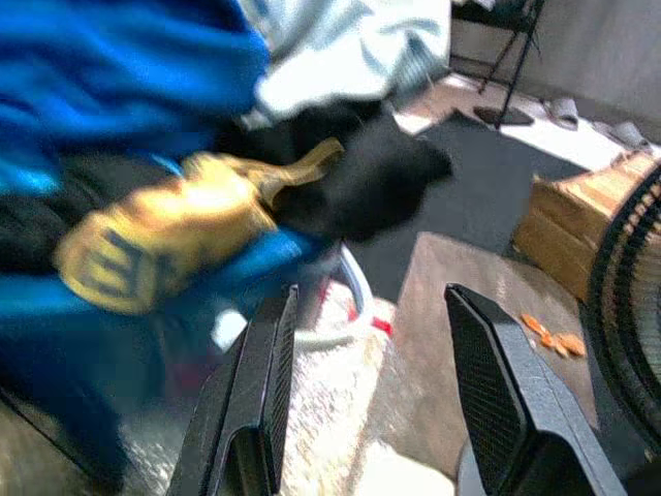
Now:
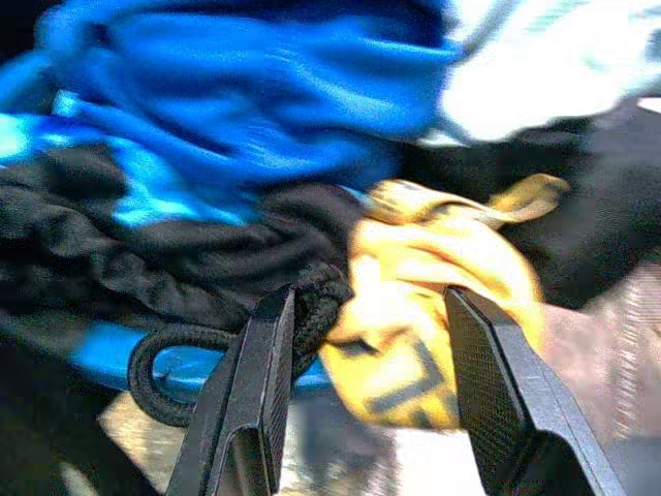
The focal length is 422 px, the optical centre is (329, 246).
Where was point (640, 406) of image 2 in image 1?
hidden
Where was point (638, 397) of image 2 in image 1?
hidden
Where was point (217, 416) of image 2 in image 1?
on the gripper
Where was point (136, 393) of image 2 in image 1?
out of view
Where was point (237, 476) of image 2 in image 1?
on the gripper
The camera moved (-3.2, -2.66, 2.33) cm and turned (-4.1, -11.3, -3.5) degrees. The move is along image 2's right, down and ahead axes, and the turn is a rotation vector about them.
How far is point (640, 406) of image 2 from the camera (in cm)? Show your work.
Same point in image 1: hidden, so can't triangulate
Depth ≈ 69.9 cm
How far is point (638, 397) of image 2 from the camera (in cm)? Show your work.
Same point in image 1: hidden, so can't triangulate
Depth ≈ 71.2 cm
